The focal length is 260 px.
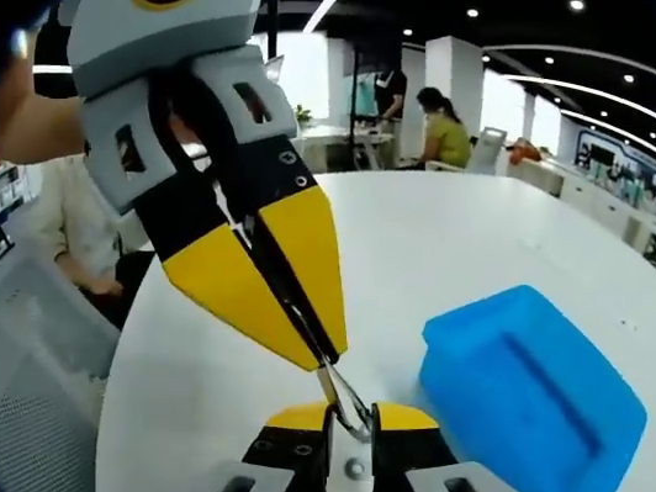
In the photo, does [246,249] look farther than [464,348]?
No

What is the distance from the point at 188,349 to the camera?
19.0 cm

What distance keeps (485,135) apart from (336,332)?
1.834m

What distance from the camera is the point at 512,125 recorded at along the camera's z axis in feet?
11.650

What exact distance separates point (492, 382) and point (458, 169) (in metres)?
1.642

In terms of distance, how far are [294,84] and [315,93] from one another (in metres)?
0.371

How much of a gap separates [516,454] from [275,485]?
11.8 centimetres

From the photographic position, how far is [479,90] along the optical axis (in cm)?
293.9

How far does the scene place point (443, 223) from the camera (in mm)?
402

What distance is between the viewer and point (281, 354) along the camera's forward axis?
2.43 inches

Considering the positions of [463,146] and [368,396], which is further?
[463,146]

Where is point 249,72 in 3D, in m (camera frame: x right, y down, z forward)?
(-0.031, -0.068, 0.082)

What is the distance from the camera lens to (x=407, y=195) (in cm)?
53.0

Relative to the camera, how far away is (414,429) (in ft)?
0.220

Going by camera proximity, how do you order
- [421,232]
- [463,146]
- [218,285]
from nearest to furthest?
[218,285] < [421,232] < [463,146]

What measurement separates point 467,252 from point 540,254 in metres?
0.149

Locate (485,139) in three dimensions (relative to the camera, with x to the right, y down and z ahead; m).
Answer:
(1.014, -0.740, 1.406)

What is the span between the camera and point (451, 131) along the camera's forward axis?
59.18 inches

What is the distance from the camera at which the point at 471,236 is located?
1.205 ft

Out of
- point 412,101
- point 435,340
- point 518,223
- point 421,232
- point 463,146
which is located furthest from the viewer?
point 412,101

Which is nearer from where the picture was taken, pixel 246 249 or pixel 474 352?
pixel 246 249

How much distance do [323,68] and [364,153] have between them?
2488 millimetres

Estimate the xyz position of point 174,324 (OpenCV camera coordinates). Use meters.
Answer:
(-0.152, 0.072, 0.215)
